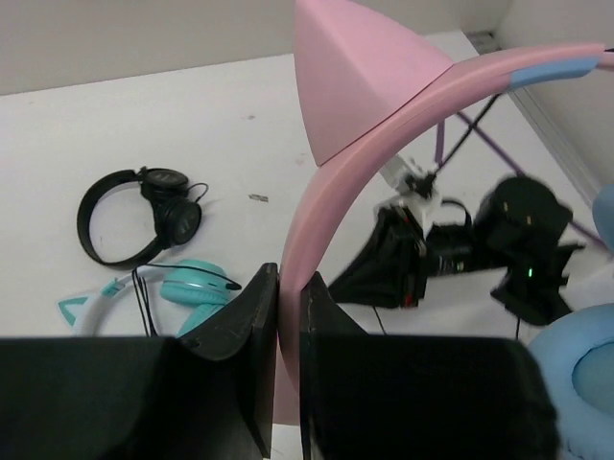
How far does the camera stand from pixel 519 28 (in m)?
0.83

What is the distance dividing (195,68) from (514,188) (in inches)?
23.99

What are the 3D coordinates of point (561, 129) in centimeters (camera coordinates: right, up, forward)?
(51.7, 21.0, 75.6)

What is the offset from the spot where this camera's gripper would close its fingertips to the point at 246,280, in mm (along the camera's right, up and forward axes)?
(-80, -50, 386)

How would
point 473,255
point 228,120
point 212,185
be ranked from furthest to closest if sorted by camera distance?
point 228,120 > point 212,185 > point 473,255

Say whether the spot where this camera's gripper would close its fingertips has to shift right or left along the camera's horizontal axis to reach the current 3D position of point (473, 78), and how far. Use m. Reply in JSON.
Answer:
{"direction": "right", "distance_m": 0.049}

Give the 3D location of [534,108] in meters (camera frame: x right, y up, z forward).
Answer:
(0.471, 0.258, 0.770)

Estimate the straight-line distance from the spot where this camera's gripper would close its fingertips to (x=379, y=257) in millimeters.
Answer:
243

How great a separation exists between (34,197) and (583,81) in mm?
989

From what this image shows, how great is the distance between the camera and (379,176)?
0.64m

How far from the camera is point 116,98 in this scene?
657mm

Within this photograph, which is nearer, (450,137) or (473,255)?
(473,255)

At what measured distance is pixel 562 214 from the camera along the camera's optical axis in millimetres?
319

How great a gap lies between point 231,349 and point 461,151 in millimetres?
697

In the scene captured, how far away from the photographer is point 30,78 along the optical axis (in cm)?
62.5

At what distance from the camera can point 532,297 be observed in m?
0.36

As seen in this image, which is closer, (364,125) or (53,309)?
(364,125)

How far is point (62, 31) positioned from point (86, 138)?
0.16 metres

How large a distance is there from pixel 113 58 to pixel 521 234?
679 millimetres

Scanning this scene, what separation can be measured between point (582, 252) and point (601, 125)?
0.53 meters

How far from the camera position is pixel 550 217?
0.32m

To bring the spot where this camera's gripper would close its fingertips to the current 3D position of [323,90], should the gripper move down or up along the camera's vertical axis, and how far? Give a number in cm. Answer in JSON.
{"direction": "up", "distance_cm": 5.9}

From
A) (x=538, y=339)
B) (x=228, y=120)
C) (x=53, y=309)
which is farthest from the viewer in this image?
(x=228, y=120)

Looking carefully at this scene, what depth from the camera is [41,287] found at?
0.50 m

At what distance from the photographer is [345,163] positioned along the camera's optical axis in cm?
10.6

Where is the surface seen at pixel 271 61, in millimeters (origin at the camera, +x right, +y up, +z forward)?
(-70, 336, 733)

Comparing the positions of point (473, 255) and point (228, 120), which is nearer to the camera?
point (473, 255)
